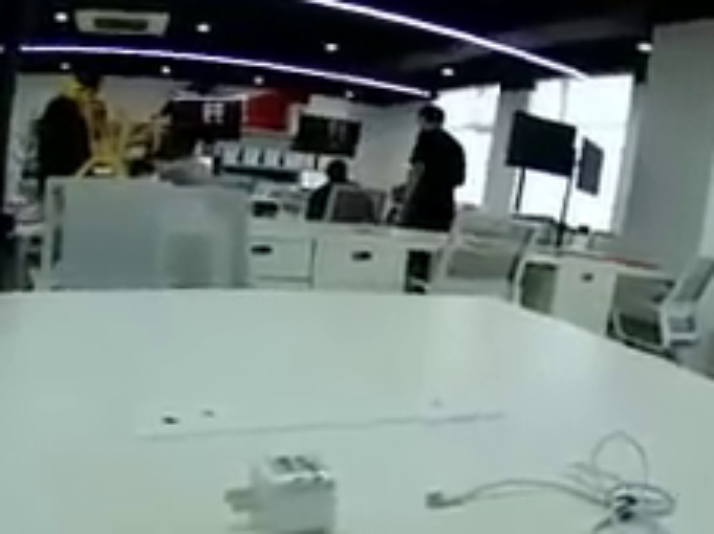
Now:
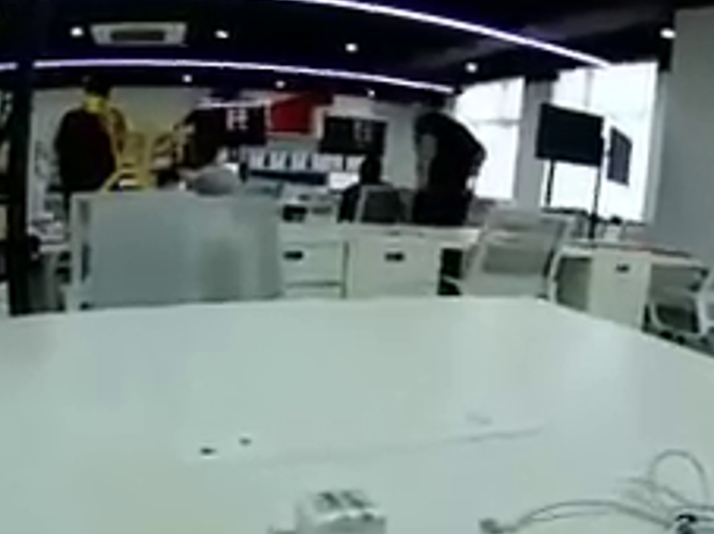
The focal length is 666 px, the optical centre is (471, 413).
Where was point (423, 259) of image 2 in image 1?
[389, 259]
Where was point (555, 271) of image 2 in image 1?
[520, 277]
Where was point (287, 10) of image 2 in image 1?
[270, 7]
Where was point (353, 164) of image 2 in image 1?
[325, 164]
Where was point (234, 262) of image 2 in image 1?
[204, 251]
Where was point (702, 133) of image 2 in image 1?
[675, 147]
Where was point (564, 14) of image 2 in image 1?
[543, 23]
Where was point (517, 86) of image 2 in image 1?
[492, 93]
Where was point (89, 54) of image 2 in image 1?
[71, 41]
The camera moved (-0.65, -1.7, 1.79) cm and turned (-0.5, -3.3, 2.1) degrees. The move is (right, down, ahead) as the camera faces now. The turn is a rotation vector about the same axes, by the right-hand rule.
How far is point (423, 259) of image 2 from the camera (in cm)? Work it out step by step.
Same point in image 1: (389, 259)
Lens distortion: small
With the camera's turn undone = (389, 259) rotated by (0.5, 3.3, -2.1) degrees = (422, 256)
Disparity in y = 256 - 259 = -3 px, too small to triangulate
Depth: about 258.0 cm
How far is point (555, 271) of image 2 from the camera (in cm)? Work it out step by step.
Same point in image 1: (520, 277)
Lens distortion: small
With the camera's turn undone = (520, 277) rotated by (0.5, 3.3, -2.1) degrees = (554, 268)
Disparity in y = 268 - 271 = -3 px, too small to triangulate
Depth: about 292.8 cm
